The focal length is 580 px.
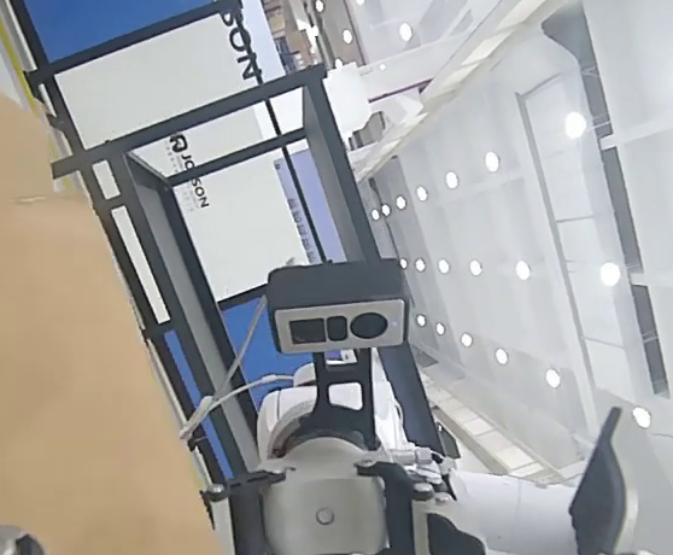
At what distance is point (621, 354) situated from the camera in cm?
532.4

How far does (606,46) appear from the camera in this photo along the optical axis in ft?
16.68

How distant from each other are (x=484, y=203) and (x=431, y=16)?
1865 millimetres

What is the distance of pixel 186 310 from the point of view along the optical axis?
3.264 ft

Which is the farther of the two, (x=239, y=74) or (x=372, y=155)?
(x=372, y=155)

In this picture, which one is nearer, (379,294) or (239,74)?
(379,294)

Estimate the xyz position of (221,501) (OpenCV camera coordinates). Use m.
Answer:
(-0.052, 0.100, 0.246)

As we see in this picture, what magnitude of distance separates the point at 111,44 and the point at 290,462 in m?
3.38

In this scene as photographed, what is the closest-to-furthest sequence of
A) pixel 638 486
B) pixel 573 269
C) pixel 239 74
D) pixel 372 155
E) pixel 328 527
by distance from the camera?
pixel 638 486
pixel 328 527
pixel 239 74
pixel 573 269
pixel 372 155

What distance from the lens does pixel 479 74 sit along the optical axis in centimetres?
601.1

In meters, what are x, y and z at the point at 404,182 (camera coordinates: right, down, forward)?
(0.808, -1.100, 7.183)

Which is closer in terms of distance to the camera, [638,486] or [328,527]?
[638,486]

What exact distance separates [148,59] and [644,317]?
4498 mm

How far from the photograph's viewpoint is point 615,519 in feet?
0.28

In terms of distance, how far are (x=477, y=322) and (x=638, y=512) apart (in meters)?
6.85

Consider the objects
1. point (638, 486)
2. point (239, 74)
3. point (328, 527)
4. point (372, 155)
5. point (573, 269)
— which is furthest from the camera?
point (372, 155)

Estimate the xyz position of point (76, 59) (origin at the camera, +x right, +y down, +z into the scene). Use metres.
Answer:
(-1.344, -1.116, 3.172)

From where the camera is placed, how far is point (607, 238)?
5.25 metres

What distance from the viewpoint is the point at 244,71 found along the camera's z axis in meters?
3.26

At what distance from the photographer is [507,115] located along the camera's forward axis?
5.88 m

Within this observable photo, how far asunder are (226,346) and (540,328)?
5.35m

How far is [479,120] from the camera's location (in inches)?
246.63

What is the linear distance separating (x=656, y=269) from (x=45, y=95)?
4722 mm
